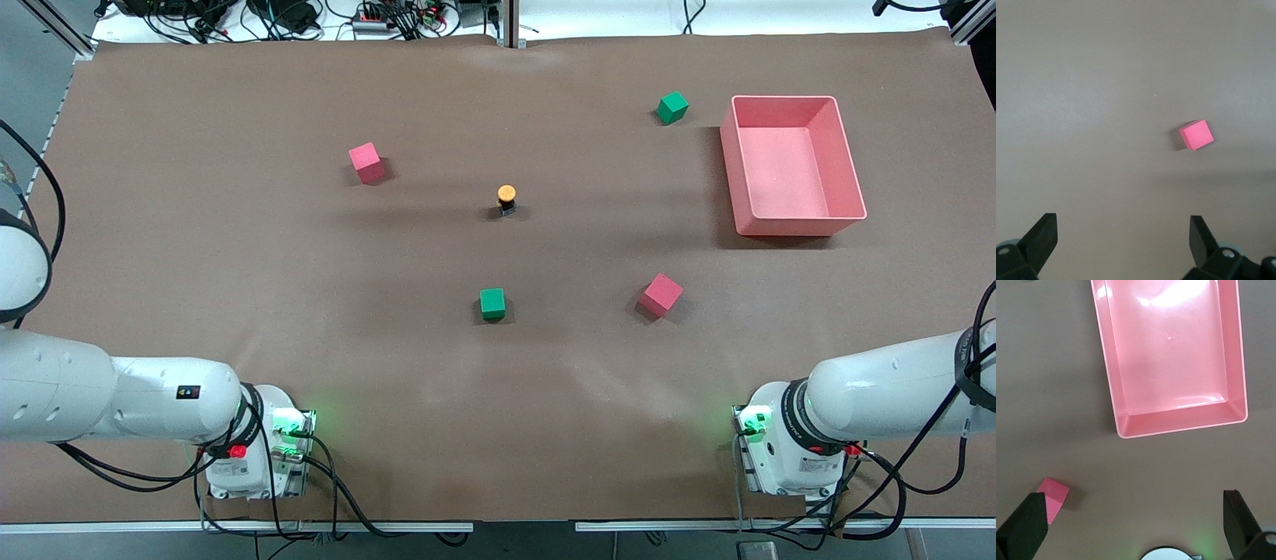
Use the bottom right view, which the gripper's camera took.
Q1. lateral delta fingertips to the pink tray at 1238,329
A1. 15.8 centimeters right

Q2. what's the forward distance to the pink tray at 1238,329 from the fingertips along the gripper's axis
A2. 36.4 centimeters

